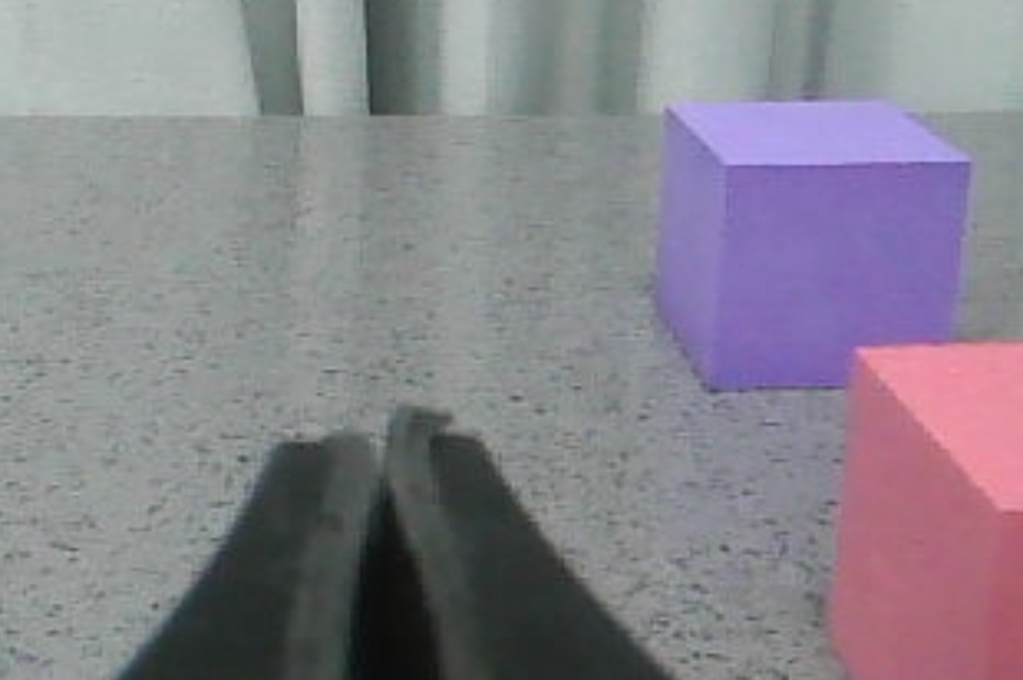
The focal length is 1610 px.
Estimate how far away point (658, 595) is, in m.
0.316
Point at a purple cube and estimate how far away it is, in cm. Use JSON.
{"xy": [813, 216], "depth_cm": 39.4}
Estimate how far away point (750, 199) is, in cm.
39.2
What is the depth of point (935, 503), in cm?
25.3
